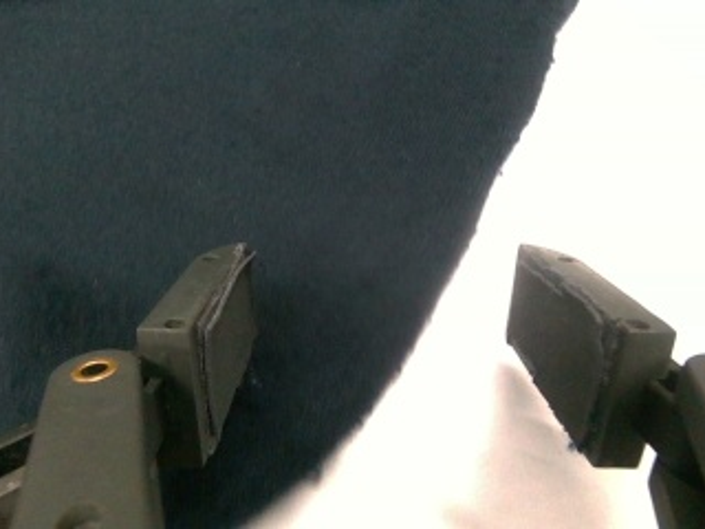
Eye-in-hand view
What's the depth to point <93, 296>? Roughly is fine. About 15cm
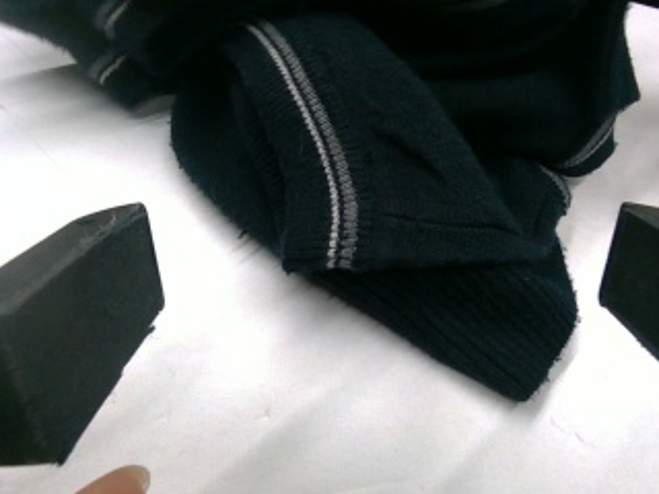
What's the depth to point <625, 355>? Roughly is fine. About 14cm
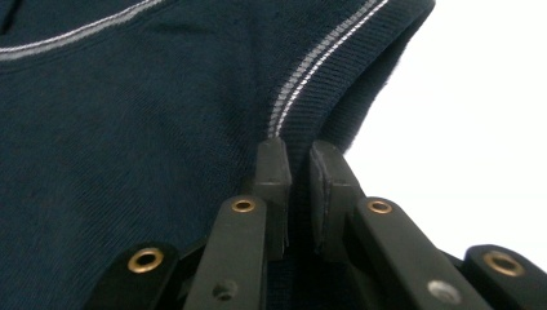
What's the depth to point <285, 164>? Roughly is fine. About 9cm
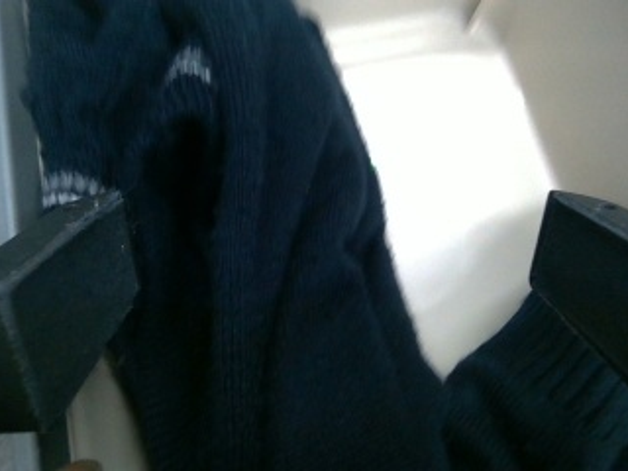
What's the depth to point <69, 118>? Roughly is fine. About 10cm
